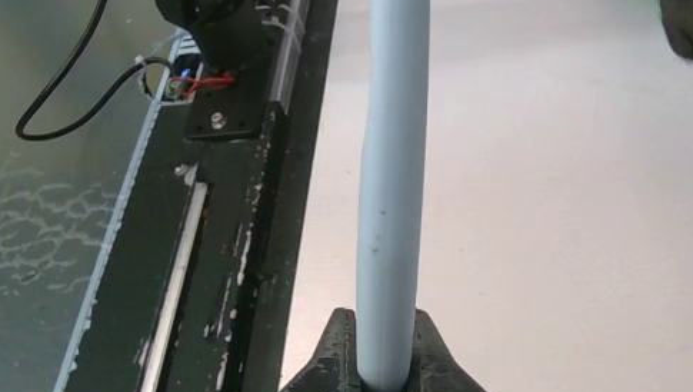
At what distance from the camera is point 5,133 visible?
2.079ft

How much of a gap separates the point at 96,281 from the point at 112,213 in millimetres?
64

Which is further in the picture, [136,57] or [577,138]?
[136,57]

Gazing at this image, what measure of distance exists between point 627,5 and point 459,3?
0.484 feet

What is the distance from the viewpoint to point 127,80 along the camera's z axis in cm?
63.4

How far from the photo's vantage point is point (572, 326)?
375 millimetres

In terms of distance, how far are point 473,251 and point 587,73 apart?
0.186 m

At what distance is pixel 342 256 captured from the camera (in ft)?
1.479

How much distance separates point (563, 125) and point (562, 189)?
6.1 centimetres

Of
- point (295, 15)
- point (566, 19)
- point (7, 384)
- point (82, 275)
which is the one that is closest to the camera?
point (7, 384)

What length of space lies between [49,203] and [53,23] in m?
0.272

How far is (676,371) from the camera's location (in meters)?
0.343

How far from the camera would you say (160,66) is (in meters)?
0.635

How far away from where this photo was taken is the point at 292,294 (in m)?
0.451

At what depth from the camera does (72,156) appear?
0.587 metres

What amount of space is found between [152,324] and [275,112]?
20.8 centimetres

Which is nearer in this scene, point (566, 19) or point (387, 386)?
point (387, 386)

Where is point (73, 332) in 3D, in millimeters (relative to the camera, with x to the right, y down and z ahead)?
(-204, 103, 469)

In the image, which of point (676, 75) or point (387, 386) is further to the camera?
point (676, 75)

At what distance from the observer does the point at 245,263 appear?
46.8cm

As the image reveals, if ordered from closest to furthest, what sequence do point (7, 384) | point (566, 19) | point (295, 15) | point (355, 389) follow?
point (355, 389) → point (7, 384) → point (566, 19) → point (295, 15)

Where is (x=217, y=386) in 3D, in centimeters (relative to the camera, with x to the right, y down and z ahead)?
(-8.7, 12.9, 41.4)

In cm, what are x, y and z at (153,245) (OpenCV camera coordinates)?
(-15.1, 4.0, 49.7)
